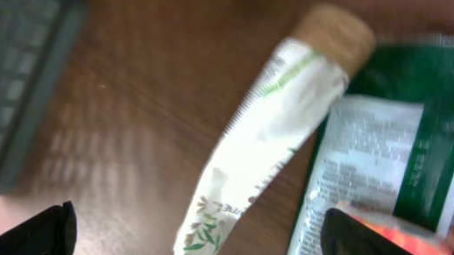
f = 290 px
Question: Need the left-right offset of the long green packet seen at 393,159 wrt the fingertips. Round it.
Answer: 12 centimetres to the right.

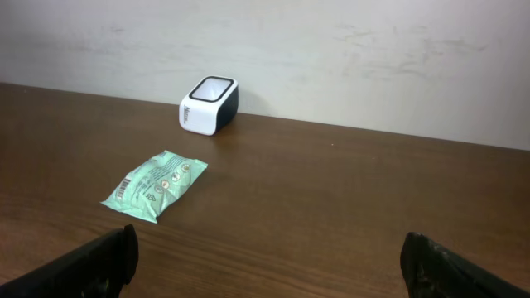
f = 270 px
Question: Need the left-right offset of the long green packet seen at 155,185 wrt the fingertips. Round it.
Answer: 14 centimetres to the left.

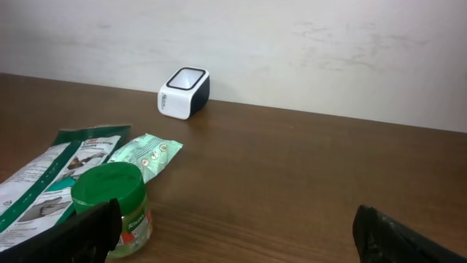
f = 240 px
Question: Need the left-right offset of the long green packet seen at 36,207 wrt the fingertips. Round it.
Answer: 24 centimetres to the left.

